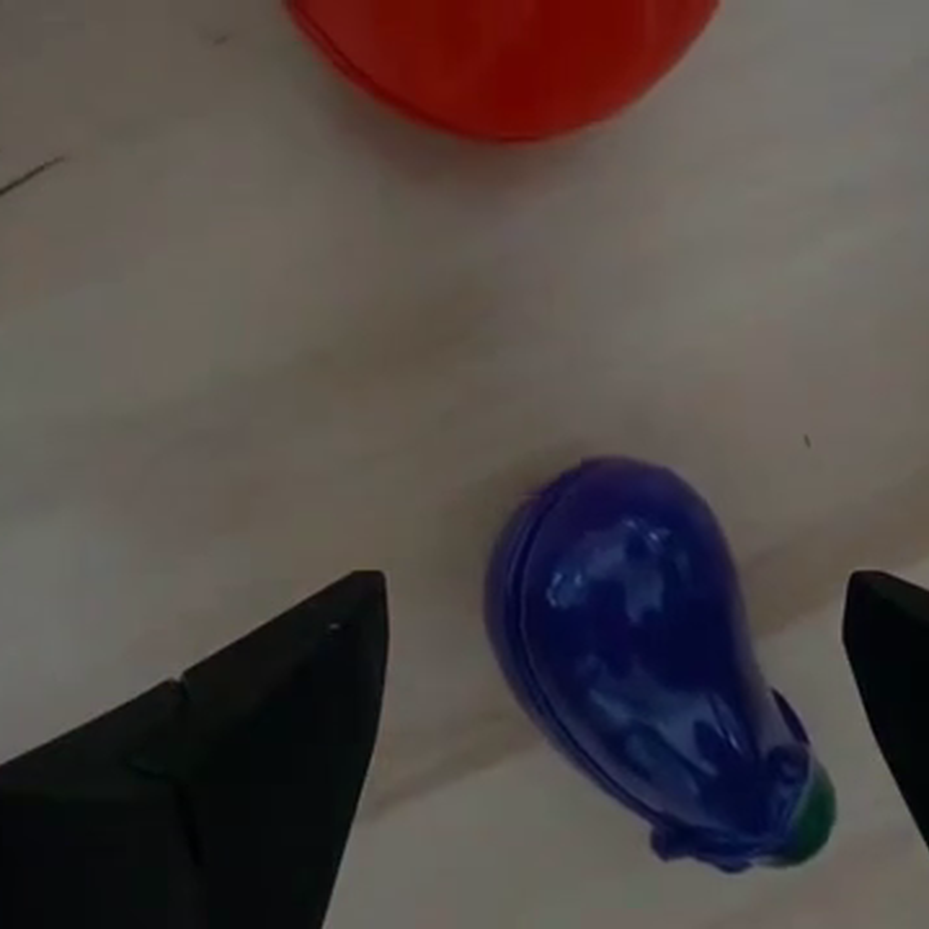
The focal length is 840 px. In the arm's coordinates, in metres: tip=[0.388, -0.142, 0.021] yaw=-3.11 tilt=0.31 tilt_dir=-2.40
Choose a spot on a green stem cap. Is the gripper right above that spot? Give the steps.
Green stem cap: at (814, 816)
Where the gripper would land: (622, 618)
Offset right in the picture ≈ 0.031 m
Offset up in the picture ≈ -0.034 m
Picture right, in the arm's axes = (cos(yaw), sin(yaw)) = (cos(-3.11), sin(-3.11)) = (-1.000, -0.032)
Picture up, in the arm's axes = (-sin(yaw), cos(yaw)) = (0.032, -1.000)
Move = offset right × picture right + offset up × picture up = 0.031 × (-1.000, -0.032) + (-0.034) × (0.032, -1.000) = (-0.032, 0.033) m
New position = tip + move = (0.388, -0.142) + (-0.032, 0.033) = (0.356, -0.109) m
Length of the move = √((-0.032)² + 0.033²) = 0.046 m
Lined up (within 0.02 m)? 0.046 ≥ 0.02, so no
